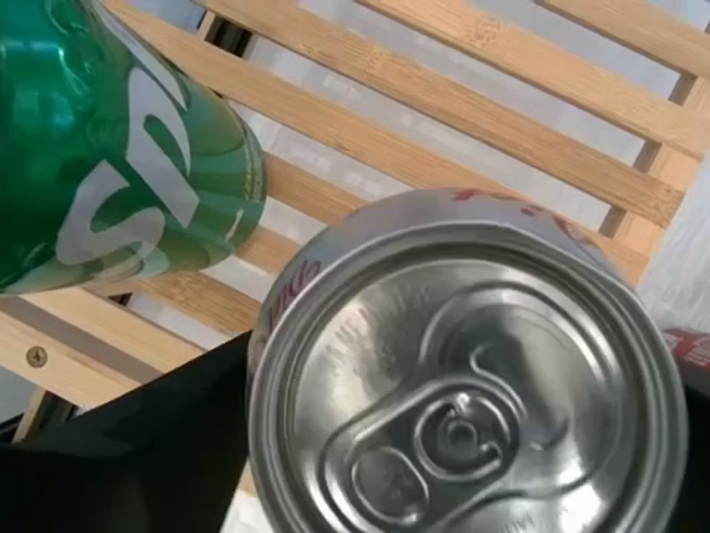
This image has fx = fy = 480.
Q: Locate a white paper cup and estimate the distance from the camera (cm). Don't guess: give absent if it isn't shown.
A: absent
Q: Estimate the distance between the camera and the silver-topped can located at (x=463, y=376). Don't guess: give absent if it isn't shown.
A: Approximately 7.2 cm.
